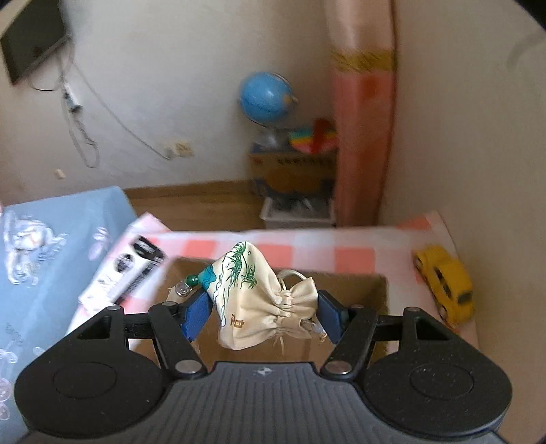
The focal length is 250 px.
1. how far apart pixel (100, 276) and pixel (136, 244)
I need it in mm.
Approximately 84 millimetres
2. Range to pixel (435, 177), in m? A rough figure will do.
Approximately 0.37 metres
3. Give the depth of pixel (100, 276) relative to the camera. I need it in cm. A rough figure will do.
Approximately 34 centimetres
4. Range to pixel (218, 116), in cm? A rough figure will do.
Approximately 105 centimetres
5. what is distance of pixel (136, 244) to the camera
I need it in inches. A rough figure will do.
Approximately 15 inches
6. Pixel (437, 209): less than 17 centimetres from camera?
Nope
